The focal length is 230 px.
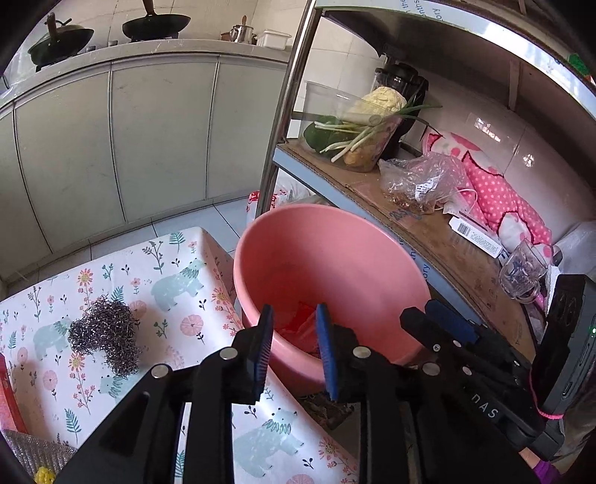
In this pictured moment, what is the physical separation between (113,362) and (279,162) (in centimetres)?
49.0

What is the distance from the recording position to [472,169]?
414 mm

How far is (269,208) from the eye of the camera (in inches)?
24.47

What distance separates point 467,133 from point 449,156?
0.34 metres

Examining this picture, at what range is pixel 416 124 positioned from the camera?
0.54 m

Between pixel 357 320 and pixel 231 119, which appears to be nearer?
pixel 357 320

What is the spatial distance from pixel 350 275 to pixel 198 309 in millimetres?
237

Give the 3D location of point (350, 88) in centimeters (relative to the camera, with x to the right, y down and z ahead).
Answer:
(20.1, -61.5, 67.7)

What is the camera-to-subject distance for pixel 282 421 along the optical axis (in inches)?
5.61

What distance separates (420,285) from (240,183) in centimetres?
101.4

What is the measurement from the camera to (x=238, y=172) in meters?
1.03

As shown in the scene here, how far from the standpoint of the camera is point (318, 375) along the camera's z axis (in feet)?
0.51

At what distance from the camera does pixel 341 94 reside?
1.153 feet

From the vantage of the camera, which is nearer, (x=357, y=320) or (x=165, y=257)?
(x=165, y=257)

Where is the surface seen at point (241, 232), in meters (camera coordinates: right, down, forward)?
(-0.246, -0.094, 1.001)

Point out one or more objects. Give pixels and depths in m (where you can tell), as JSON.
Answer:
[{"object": "red wrapper", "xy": [300, 326], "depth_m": 0.385}, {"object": "pink basin", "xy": [335, 261], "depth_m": 0.355}, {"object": "red packet", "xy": [8, 395]}, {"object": "steel wool scourer", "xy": [104, 335]}]

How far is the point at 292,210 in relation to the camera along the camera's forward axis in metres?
0.29

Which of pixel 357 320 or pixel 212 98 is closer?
pixel 357 320
